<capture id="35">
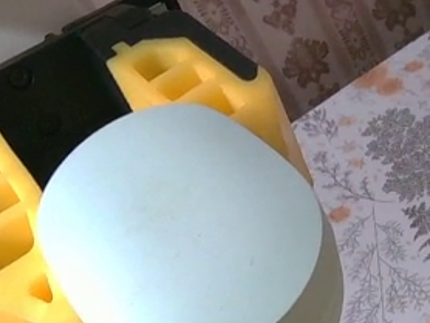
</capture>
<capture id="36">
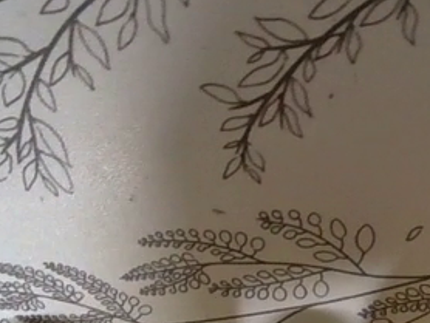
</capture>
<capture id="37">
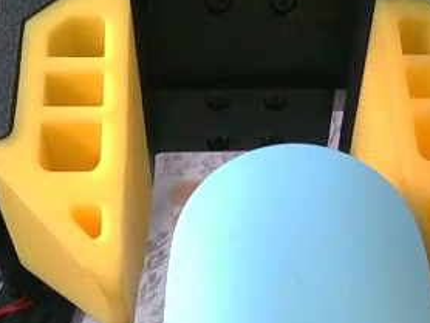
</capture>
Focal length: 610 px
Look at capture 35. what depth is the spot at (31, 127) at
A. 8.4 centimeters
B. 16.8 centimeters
B. 16.8 centimeters
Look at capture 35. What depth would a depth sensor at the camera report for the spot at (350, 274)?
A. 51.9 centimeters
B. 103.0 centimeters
A. 51.9 centimeters
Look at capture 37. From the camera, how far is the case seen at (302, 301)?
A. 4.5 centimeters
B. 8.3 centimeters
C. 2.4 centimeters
B. 8.3 centimeters
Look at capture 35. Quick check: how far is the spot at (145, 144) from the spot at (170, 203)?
1.6 centimeters
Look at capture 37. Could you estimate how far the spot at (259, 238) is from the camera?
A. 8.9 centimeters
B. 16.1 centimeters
A. 8.9 centimeters
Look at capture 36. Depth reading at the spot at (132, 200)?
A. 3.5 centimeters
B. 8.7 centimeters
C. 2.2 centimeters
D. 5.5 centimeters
B. 8.7 centimeters
